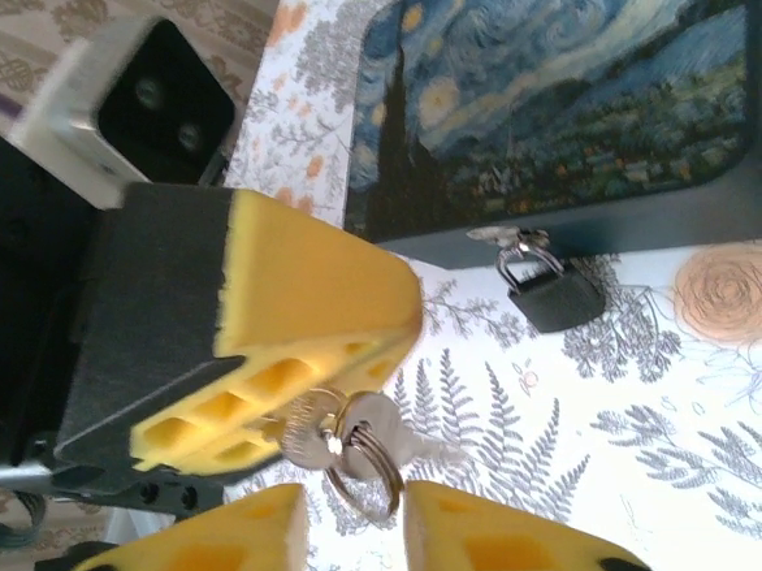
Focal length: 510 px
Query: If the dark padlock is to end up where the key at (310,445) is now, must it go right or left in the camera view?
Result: left
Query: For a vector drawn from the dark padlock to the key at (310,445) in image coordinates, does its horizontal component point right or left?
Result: left
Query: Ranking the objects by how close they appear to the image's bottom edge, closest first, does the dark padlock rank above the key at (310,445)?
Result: no
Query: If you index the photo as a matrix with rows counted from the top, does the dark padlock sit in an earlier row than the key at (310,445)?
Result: yes
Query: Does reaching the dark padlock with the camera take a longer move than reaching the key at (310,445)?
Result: yes
